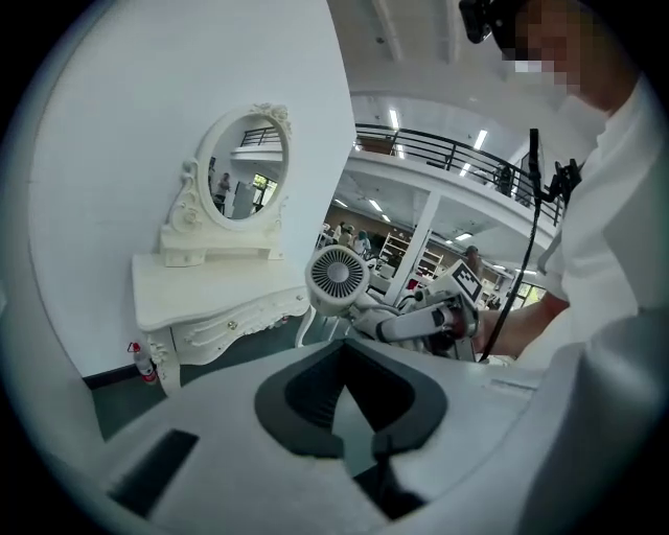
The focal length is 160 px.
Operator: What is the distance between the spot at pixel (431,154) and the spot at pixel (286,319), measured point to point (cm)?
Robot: My estimate is 421.8 centimetres.
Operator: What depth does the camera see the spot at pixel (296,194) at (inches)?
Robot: Approximately 42.0 inches.
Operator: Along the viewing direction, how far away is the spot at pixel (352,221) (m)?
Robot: I'd estimate 5.725 metres.
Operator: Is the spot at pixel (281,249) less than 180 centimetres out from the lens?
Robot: Yes.
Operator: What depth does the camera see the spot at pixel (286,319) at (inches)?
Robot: About 63.6 inches from the camera.
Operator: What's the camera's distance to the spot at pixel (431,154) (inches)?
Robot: Roughly 109.5 inches from the viewpoint.
